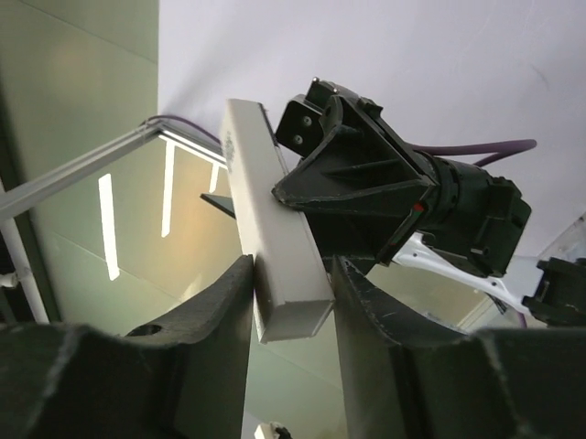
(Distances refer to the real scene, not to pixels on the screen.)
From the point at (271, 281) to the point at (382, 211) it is 84 mm.
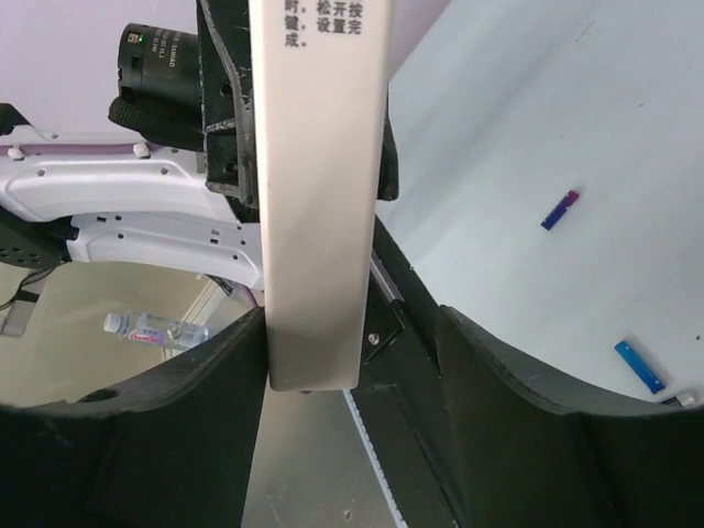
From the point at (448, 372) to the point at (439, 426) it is 336 mm.
